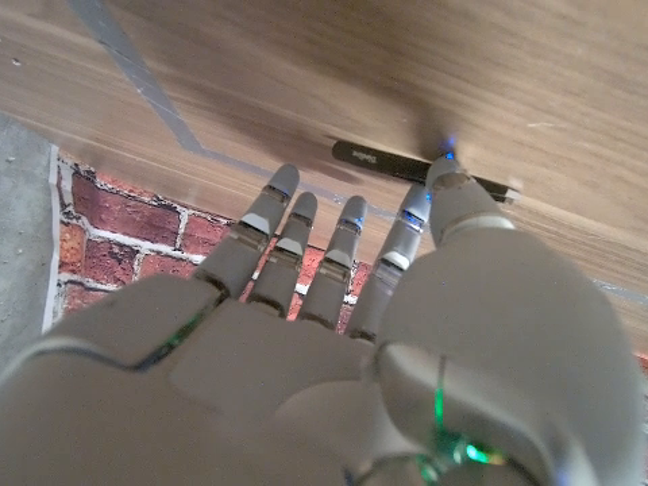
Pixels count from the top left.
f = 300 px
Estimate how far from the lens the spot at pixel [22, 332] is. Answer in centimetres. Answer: I'd estimate 40.3 centimetres.
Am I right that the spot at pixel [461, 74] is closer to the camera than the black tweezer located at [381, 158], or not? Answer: Yes
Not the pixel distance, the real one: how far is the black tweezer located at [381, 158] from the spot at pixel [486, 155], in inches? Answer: The distance is about 1.8 inches.
